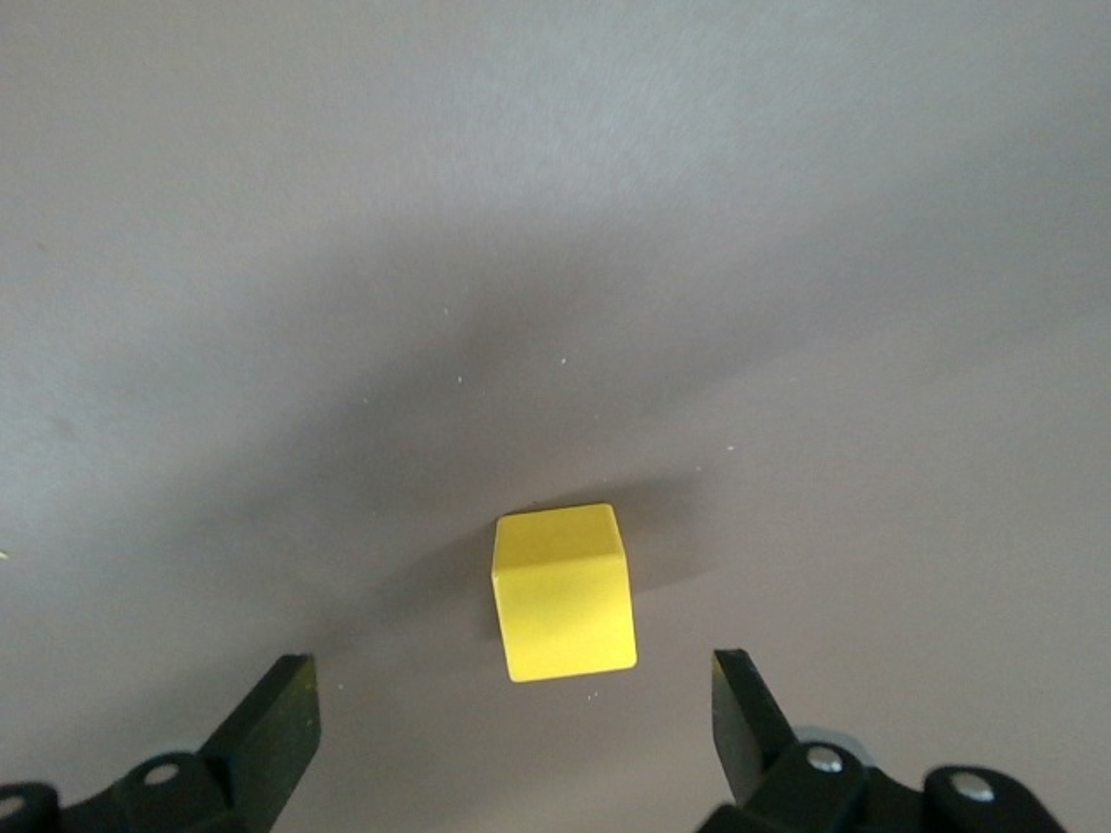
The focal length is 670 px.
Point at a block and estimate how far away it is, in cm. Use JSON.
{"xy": [561, 568], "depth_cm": 25.2}
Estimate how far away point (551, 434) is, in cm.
28.9
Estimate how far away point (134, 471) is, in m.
0.287
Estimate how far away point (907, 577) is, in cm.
31.5
